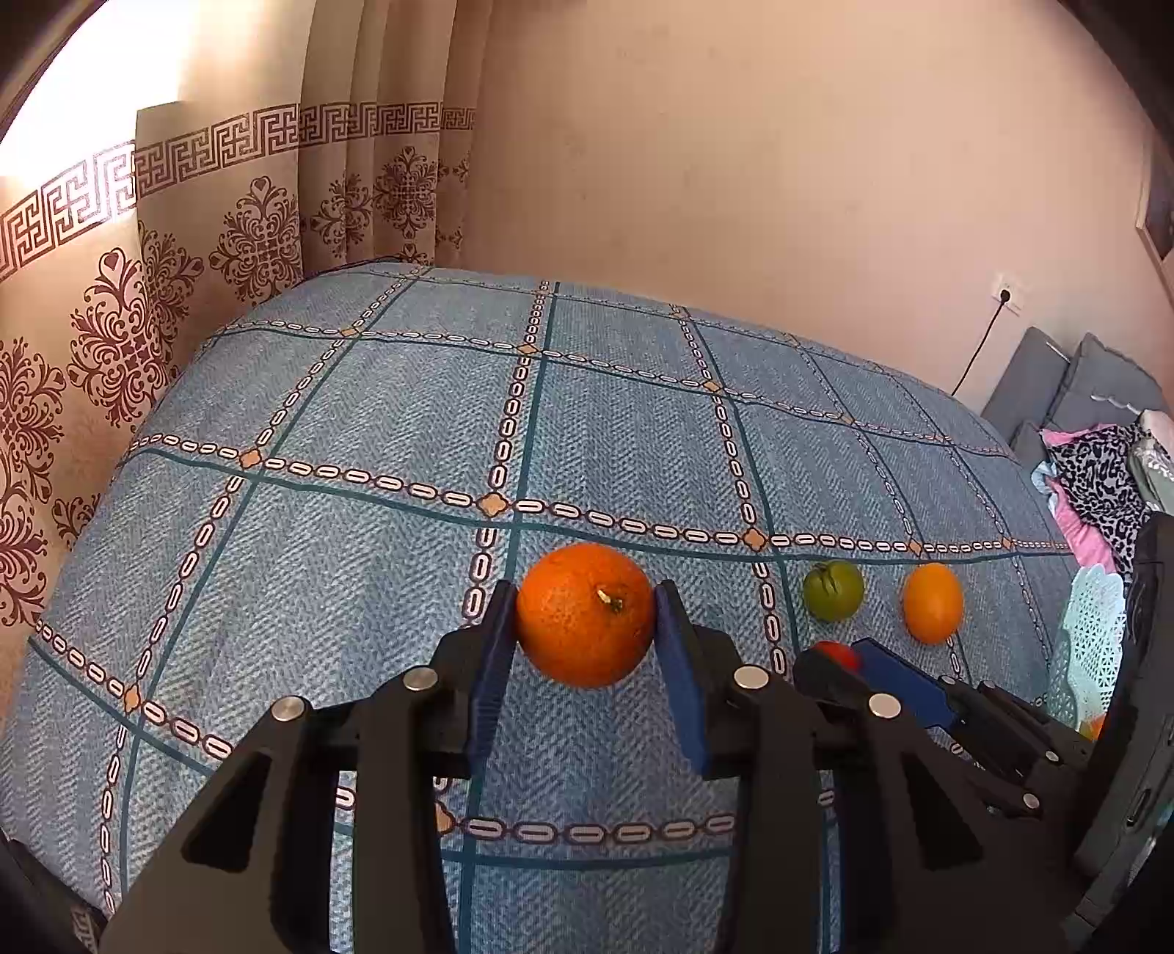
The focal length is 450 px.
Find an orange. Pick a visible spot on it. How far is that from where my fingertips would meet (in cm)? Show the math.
Where the fingertips would meet: at (581, 599), depth: about 13.1 cm
Orange: at (585, 601), depth: about 10.5 cm
Ahead = object depth - fingertip depth = 10.5 - 13.1 = -2.6 cm
Right of the fingertips: about 0.1 cm
Down from the fingertips: about -0.7 cm
Straight-line distance = sqrt(ahead^2 + right^2 + down^2) = sqrt((-2.6)^2 + 0.1^2 + (-0.7)^2) = 2.7 cm
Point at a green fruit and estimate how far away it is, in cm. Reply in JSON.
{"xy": [833, 588], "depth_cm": 17.3}
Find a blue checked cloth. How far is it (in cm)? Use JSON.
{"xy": [389, 439], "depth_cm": 20.6}
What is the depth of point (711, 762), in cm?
6.5
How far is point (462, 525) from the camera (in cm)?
18.4
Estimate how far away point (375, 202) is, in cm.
53.1
